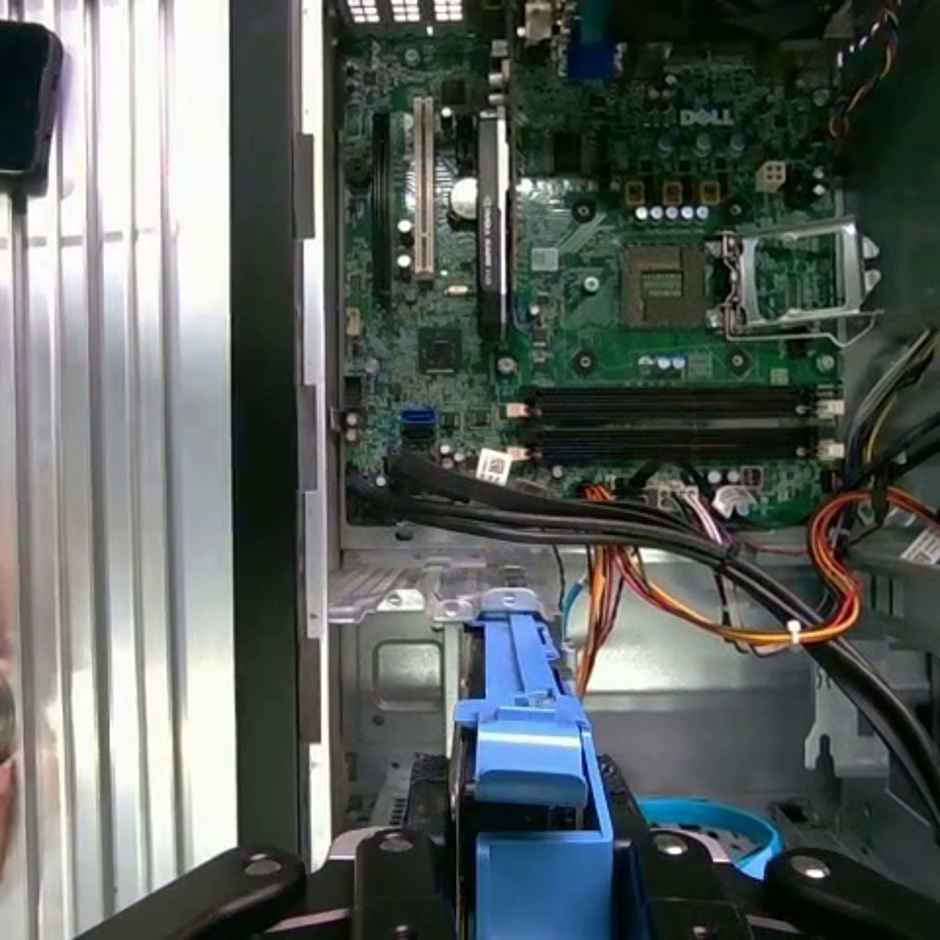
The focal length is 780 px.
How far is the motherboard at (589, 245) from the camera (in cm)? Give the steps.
True size ≈ 20.6 cm
Endpoints: (583, 483), (594, 66)
Size in pixels = √((594 − 583)² + (483 − 66)²) = 417 px
Distance = focal length × true size / size in pixels = 780 × 20.6 / 417 = 38.5 cm
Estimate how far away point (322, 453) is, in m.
0.233
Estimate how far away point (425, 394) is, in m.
0.382
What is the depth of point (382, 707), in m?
0.397
